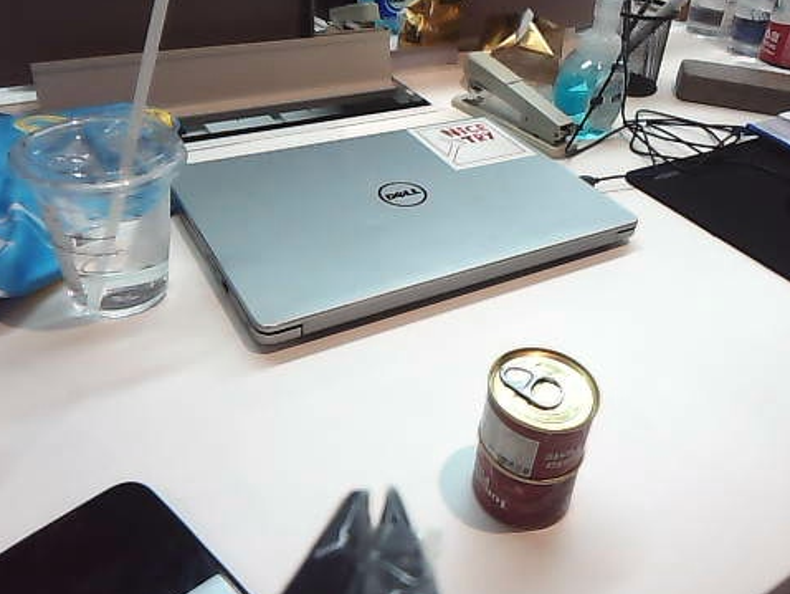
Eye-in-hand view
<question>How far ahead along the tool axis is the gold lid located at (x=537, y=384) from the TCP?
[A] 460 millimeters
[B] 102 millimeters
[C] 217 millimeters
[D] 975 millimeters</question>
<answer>[C]</answer>
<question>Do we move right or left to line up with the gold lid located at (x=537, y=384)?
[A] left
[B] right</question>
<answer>[B]</answer>
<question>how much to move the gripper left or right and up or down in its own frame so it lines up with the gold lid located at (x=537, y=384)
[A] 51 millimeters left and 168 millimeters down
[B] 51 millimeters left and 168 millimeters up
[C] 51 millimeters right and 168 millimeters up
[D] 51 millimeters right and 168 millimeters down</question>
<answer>[D]</answer>
